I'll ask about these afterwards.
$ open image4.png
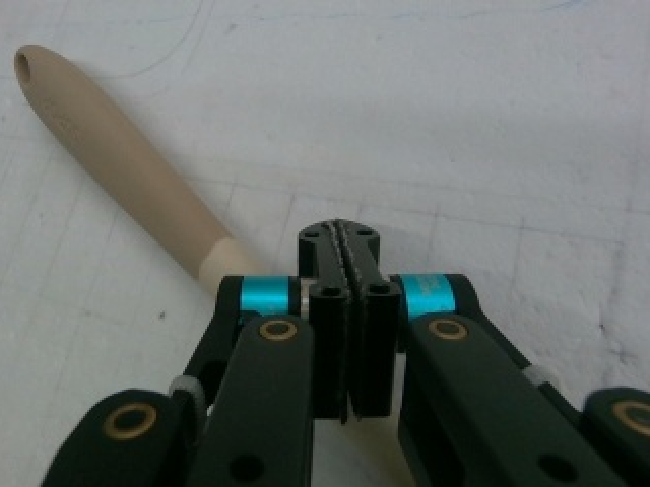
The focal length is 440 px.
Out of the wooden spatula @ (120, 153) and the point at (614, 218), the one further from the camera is the wooden spatula @ (120, 153).
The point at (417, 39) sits 13 cm from the camera.
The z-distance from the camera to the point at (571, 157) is 11 cm.
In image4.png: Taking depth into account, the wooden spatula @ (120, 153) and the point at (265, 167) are 4 cm apart.
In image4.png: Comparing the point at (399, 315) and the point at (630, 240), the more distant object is the point at (630, 240).
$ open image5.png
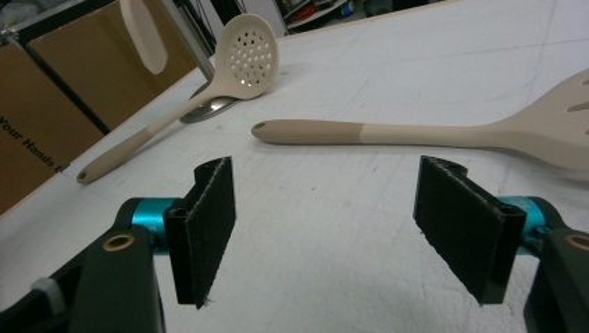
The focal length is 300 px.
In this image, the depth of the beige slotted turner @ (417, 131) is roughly 20 cm.
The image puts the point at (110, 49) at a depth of 170 cm.
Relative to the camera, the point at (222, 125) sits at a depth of 36 cm.
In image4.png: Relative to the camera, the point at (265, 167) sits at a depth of 13 cm.
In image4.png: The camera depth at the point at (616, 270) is 10 cm.
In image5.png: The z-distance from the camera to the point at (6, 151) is 148 cm.
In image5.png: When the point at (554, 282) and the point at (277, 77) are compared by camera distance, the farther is the point at (277, 77).
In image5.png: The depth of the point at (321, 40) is 44 cm.
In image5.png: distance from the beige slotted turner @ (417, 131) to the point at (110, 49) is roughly 199 cm
